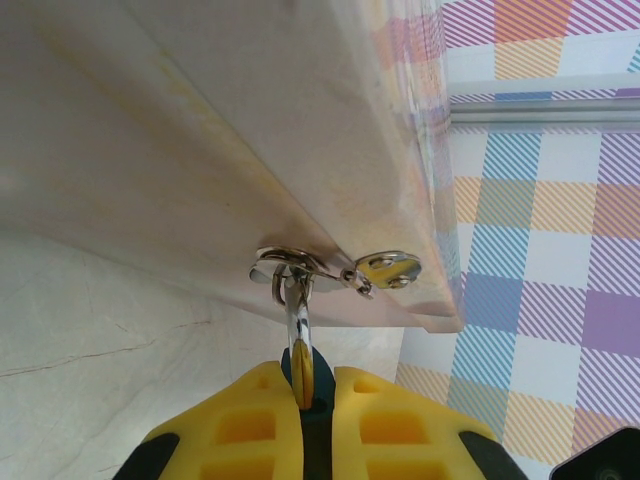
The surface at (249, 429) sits 2.8 in from the camera.
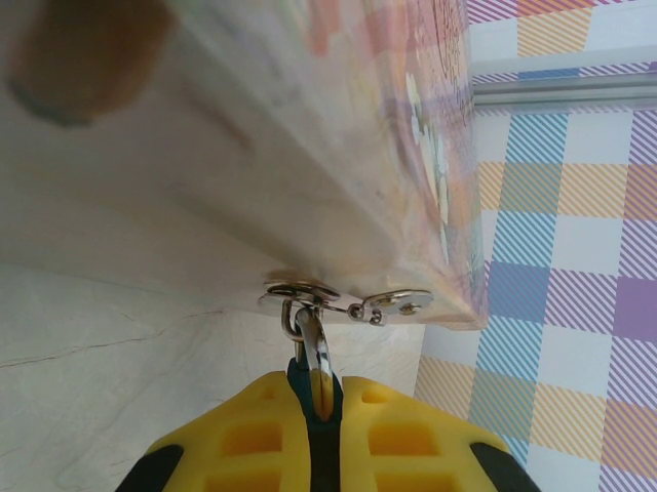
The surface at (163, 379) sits 6.7 in from the camera.
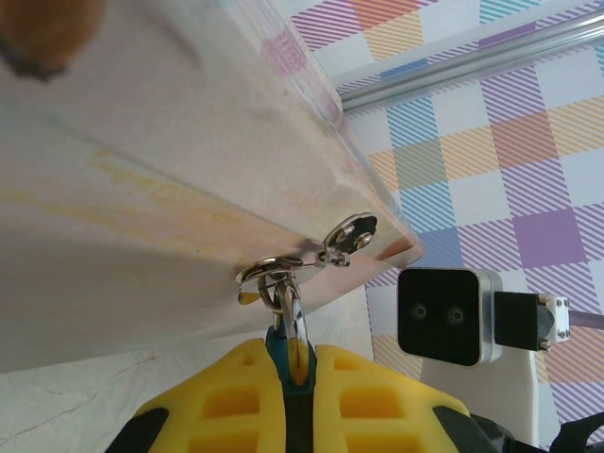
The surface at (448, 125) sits 27.5 in from the camera.
